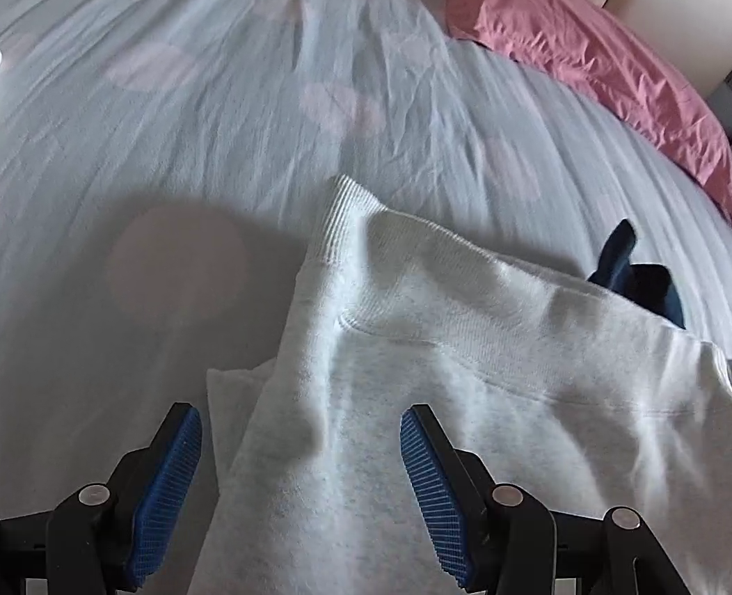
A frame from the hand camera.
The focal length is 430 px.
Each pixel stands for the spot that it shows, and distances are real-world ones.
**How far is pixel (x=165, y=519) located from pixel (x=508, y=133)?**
Around 400 millimetres

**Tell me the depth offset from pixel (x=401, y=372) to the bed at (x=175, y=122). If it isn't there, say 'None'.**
Around 48 millimetres

